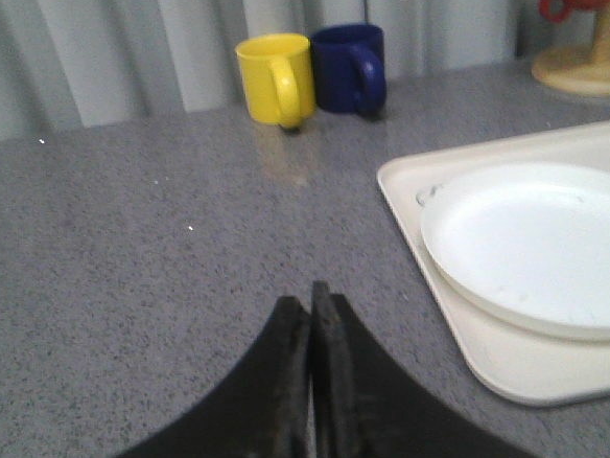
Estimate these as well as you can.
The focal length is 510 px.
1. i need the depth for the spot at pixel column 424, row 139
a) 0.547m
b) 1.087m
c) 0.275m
a) 0.547m
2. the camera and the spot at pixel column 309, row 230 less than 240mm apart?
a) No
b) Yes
a) No
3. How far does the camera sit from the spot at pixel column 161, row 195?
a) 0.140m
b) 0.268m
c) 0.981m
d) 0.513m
d) 0.513m
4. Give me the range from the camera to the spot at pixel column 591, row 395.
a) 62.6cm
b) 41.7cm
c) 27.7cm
c) 27.7cm
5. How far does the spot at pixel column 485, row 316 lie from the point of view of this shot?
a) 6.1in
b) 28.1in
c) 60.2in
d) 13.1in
d) 13.1in
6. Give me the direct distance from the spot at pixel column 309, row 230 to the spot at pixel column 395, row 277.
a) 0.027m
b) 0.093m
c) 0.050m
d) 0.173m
b) 0.093m
